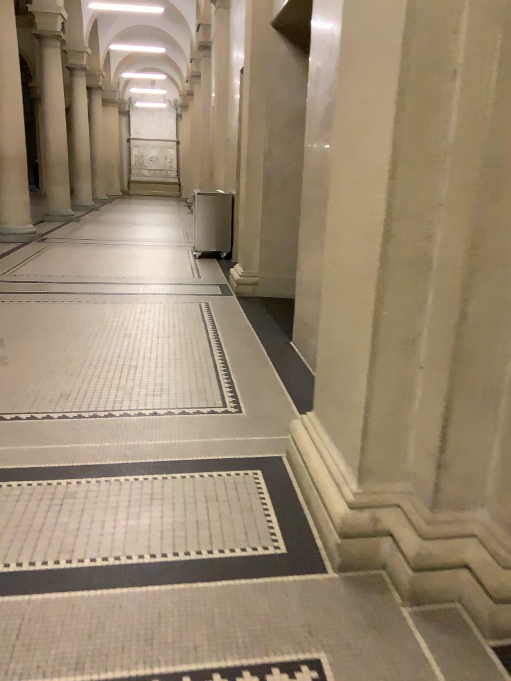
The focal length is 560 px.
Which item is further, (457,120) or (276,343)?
(276,343)

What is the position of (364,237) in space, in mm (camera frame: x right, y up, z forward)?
(395, 345, 2014)

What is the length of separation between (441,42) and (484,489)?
1.33m

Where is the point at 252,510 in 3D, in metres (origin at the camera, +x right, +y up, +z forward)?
(-0.01, -0.71, 2.24)

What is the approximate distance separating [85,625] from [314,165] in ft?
10.8

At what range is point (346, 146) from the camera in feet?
6.76

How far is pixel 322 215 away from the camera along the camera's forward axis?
395 centimetres

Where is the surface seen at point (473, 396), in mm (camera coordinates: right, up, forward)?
(654, -189, 1677)

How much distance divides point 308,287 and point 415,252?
2458 mm

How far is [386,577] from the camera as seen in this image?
1.86 metres

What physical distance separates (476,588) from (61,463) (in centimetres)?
177

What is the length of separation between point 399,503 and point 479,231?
936 mm

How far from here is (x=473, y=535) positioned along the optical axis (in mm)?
1760

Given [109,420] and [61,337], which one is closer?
[109,420]

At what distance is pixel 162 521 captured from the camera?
2.14 m

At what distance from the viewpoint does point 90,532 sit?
6.74ft

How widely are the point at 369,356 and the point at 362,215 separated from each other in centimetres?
53

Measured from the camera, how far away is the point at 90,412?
309 centimetres

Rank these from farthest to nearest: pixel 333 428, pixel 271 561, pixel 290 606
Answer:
pixel 333 428 → pixel 271 561 → pixel 290 606

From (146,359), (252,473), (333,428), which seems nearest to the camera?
(333,428)

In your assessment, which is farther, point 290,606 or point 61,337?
point 61,337

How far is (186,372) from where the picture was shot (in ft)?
12.2

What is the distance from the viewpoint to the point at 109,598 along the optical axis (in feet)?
5.72
